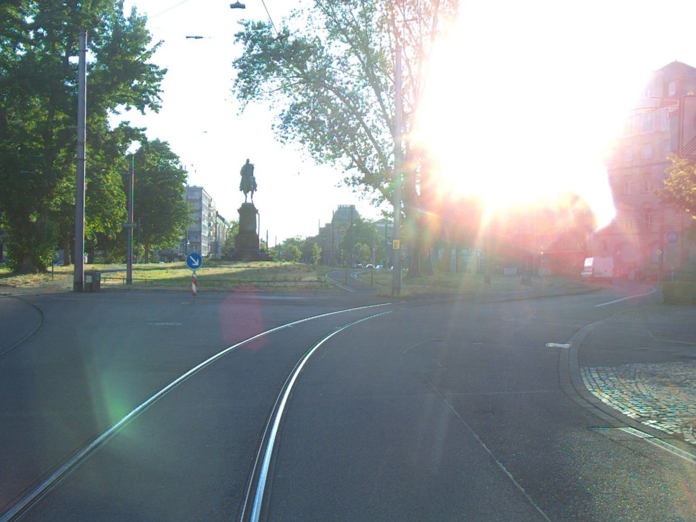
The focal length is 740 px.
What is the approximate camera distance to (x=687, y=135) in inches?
294

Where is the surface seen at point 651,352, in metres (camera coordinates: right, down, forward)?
(5.63, 1.63, 13.82)

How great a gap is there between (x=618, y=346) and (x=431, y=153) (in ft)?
156

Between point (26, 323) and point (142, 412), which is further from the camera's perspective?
point (26, 323)

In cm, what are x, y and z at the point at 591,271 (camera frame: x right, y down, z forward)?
(2336, 95, 7153)

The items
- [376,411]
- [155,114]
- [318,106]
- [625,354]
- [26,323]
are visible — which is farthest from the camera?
[155,114]

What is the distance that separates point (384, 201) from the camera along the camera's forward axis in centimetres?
5753

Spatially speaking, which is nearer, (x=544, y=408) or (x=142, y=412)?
(x=142, y=412)

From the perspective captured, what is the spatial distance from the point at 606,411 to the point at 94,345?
28.4ft

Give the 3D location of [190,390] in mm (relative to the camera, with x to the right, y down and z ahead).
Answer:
(-1898, 1486, 8781)

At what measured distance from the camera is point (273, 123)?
139ft

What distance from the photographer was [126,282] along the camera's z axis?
1677 inches

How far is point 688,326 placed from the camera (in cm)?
1990

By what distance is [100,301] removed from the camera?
2642cm

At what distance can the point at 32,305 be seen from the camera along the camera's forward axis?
78.5 feet

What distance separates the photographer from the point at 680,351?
13795mm

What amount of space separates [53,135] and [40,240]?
619 centimetres

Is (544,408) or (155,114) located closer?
(544,408)

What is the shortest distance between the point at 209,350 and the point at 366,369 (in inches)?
130

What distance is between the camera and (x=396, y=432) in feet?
22.4

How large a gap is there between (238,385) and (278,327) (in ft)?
27.5

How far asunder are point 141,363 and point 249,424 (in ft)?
14.3

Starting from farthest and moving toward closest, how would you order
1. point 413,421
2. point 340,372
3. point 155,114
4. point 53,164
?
1. point 155,114
2. point 53,164
3. point 340,372
4. point 413,421
